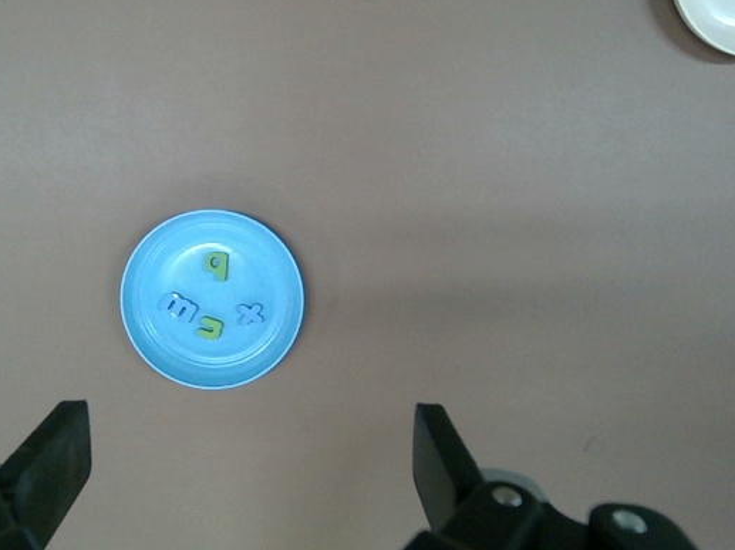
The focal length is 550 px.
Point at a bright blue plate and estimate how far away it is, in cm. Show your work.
Location: (147, 334)
Opposite edges: (120, 299), (304, 299)
Span in pixels = 304 - 120 = 184 px
Physical span ~ 20.2 cm
Distance from the camera = focal length * physical span / span in pixels = 550 * 20.2 / 184 = 60.4 cm
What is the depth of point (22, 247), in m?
0.613
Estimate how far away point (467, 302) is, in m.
0.630
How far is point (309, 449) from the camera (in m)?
0.641
